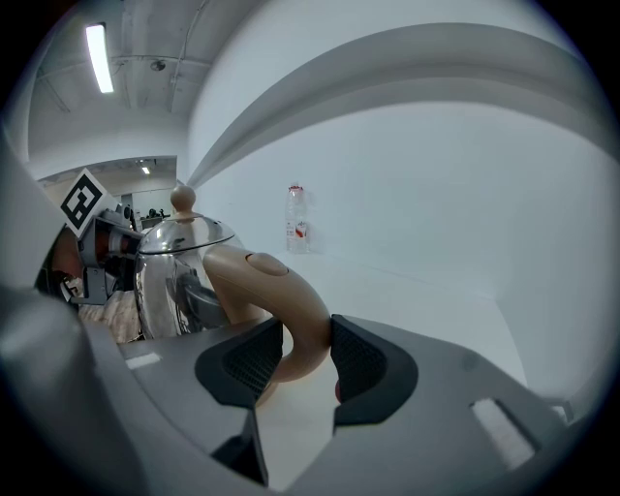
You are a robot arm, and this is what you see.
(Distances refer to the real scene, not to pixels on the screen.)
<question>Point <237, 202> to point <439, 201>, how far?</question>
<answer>About 123.2 centimetres</answer>
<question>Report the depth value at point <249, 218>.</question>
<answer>About 100.0 centimetres</answer>
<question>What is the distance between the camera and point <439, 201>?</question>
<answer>About 32.7 centimetres</answer>
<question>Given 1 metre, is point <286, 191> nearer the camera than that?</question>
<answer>Yes</answer>
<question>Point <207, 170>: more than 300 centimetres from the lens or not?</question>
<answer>No</answer>
